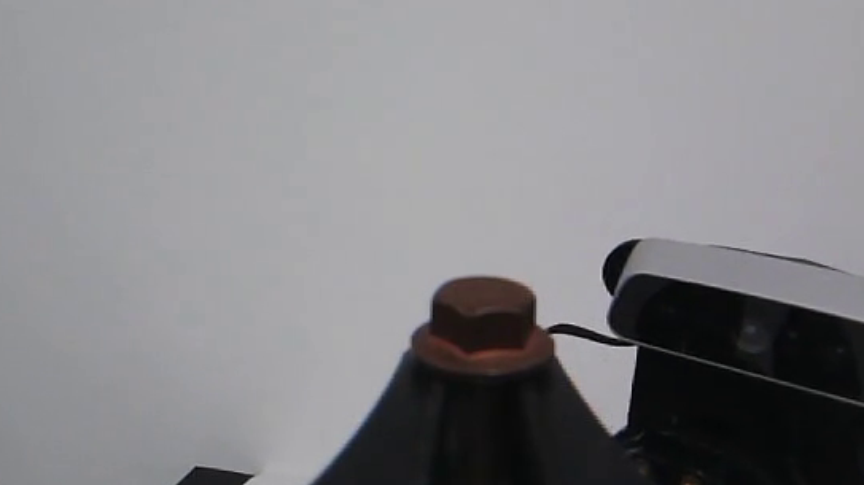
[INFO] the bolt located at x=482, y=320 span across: 15 mm
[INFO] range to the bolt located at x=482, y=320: 106 mm
